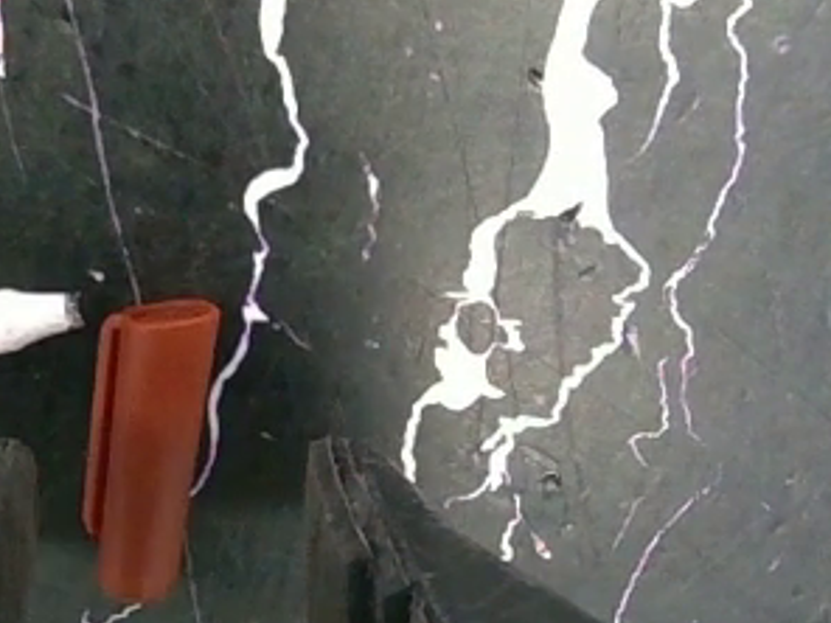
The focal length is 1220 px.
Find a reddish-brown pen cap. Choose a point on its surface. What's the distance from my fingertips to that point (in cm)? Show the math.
Where the fingertips would meet: at (166, 464), depth ≈ 14.9 cm
Reddish-brown pen cap: at (161, 332), depth ≈ 15.3 cm
Forward = object depth - fingertip depth = 15.3 - 14.9 = 0.4 cm
Right of the fingertips ≈ -0.1 cm
Down from the fingertips ≈ -1.6 cm
Distance = √(forward² + right² + down²) = √(0.4² + (-0.1)² + (-1.6)²) = 1.7 cm
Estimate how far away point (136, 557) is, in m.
0.168
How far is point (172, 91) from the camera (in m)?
0.149
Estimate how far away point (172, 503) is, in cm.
16.5
